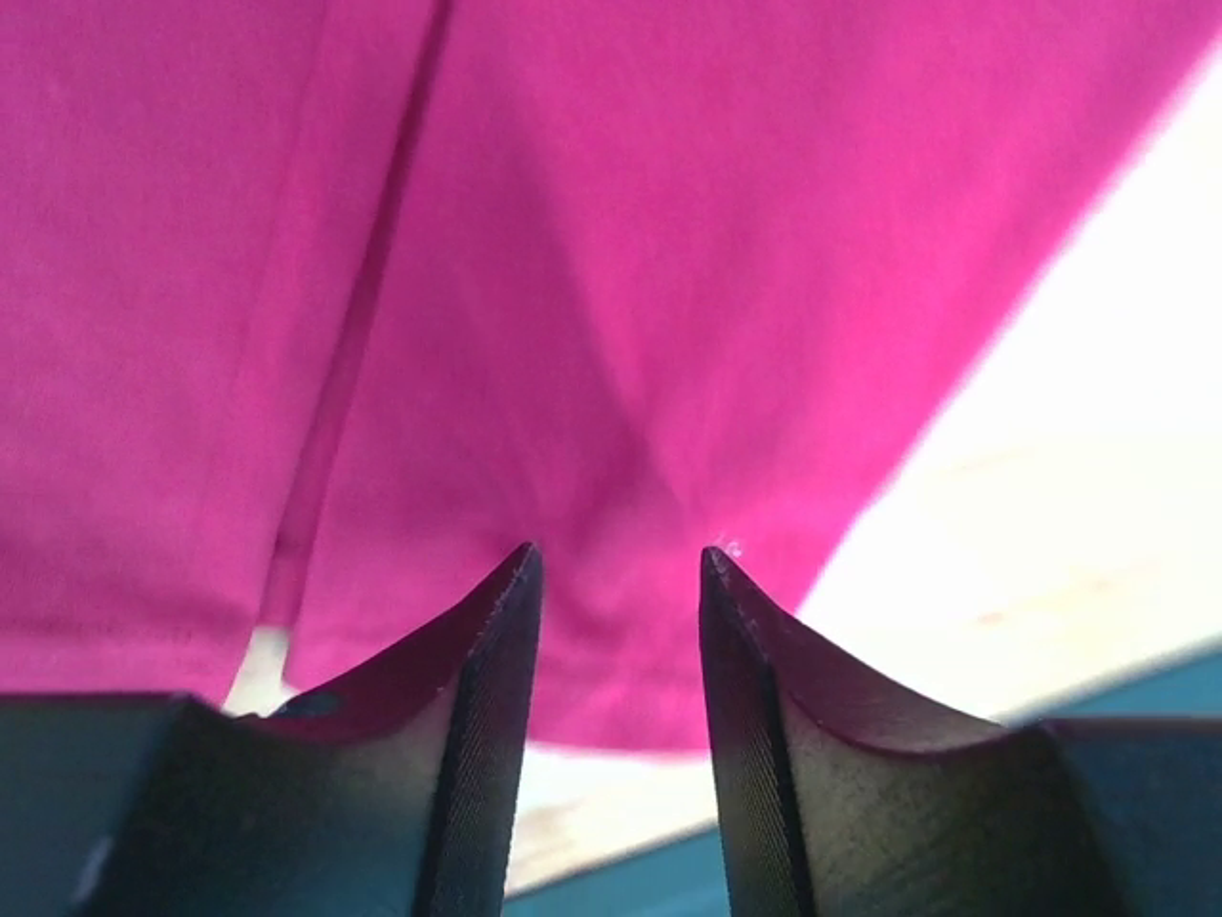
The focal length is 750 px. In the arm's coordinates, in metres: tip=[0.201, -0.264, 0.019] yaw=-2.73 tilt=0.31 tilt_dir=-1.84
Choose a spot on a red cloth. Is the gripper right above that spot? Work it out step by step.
Red cloth: pixel (711, 243)
Spot straight below the gripper: (610, 535)
Error right in the image ≈ 0.018 m
Error up in the image ≈ 0.061 m
Image right, in the arm's axes = (cos(yaw), sin(yaw)) = (cos(-2.73), sin(-2.73)) = (-0.916, -0.400)
Image up, in the arm's axes = (-sin(yaw), cos(yaw)) = (0.400, -0.916)
Move = error right × image right + error up × image up = 0.018 × (-0.916, -0.400) + 0.061 × (0.400, -0.916) = (0.008, -0.063) m
New position = tip + move = (0.201, -0.264) + (0.008, -0.063) = (0.209, -0.327) m
Length of the move = √(0.008² + (-0.063)²) = 0.064 m
Lined up (within 0.02 m)? 0.064 ≥ 0.02, so no
